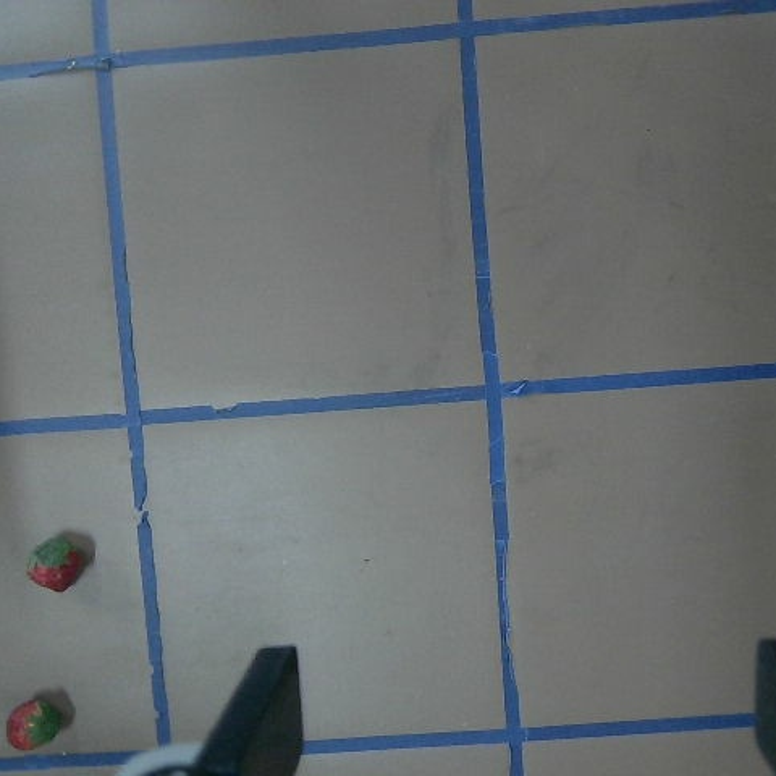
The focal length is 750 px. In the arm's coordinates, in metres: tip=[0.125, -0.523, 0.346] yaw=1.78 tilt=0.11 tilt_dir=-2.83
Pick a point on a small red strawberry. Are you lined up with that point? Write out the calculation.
Small red strawberry: at (55, 561)
Spot straight below the gripper: (497, 479)
Error right in the image ≈ -0.294 m
Error up in the image ≈ -0.046 m
Image right, in the arm's axes = (cos(yaw), sin(yaw)) = (cos(1.78), sin(1.78)) = (-0.208, 0.978)
Image up, in the arm's axes = (-sin(yaw), cos(yaw)) = (-0.978, -0.208)
Move = error right × image right + error up × image up = -0.294 × (-0.208, 0.978) + (-0.046) × (-0.978, -0.208) = (0.106, -0.278) m
Target = tip + move = (0.125, -0.523) + (0.106, -0.278) = (0.231, -0.801) m
Distance to move = √(0.106² + (-0.278)²) = 0.298 m
Lined up (within 0.02 m)? 0.298 ≥ 0.02, so no
